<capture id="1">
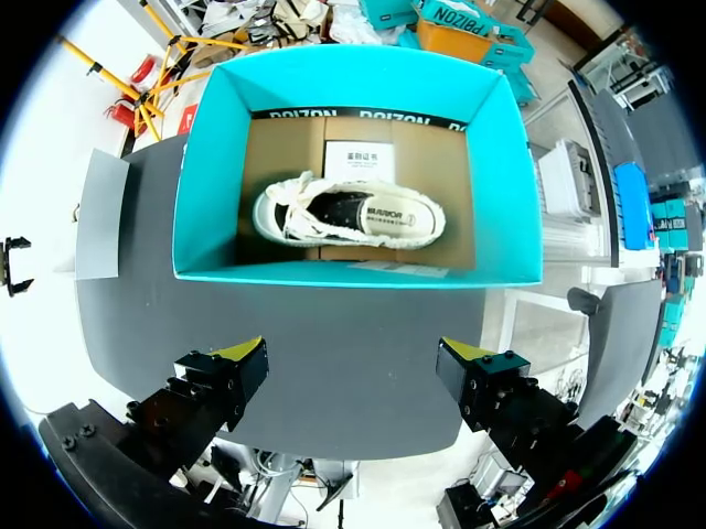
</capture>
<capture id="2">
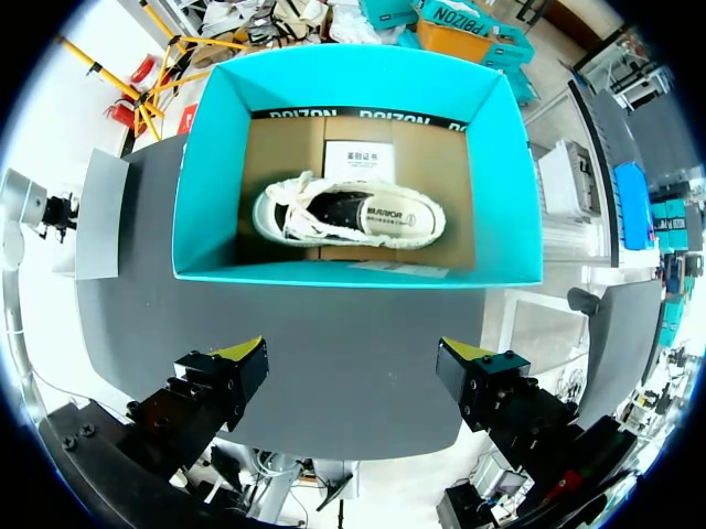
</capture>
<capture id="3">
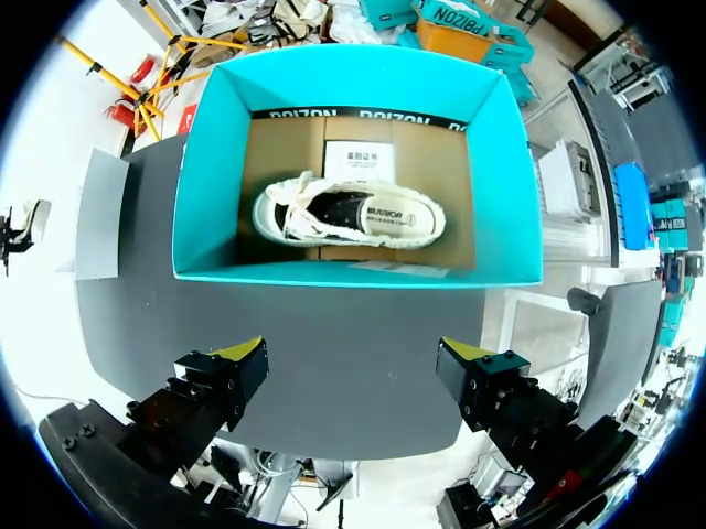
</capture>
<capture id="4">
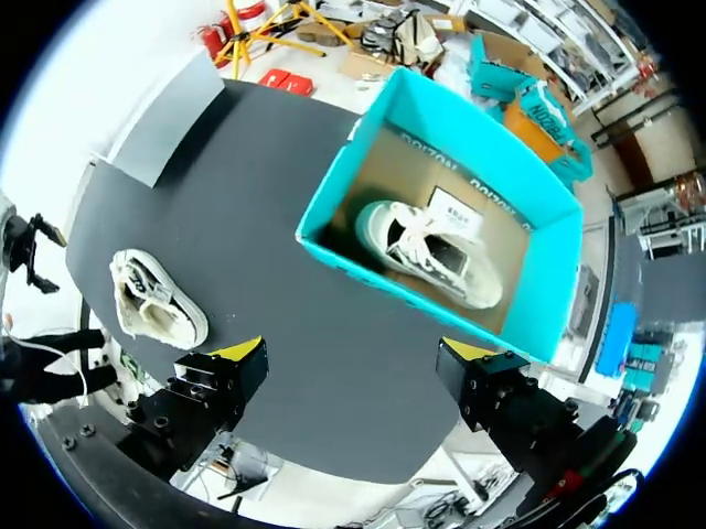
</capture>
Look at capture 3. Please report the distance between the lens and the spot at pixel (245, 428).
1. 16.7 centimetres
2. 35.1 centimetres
2

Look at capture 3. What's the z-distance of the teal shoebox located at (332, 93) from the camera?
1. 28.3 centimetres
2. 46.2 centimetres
1

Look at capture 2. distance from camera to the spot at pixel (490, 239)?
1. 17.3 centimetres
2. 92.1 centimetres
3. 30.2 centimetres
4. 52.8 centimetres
3

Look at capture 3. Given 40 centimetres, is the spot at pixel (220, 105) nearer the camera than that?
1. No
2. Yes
2

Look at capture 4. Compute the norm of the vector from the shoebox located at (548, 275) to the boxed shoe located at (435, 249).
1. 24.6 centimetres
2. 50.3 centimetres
1

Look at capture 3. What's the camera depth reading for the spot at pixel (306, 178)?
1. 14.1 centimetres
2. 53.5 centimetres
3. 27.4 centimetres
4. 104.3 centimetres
3

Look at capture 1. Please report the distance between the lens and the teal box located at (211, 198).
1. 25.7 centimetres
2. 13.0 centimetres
1

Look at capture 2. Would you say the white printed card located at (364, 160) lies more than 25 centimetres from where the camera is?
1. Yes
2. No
1

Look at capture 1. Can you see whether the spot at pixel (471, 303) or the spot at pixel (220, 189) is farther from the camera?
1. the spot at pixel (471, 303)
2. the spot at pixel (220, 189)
1

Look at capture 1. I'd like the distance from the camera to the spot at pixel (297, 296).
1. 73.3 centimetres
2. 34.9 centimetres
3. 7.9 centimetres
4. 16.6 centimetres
2

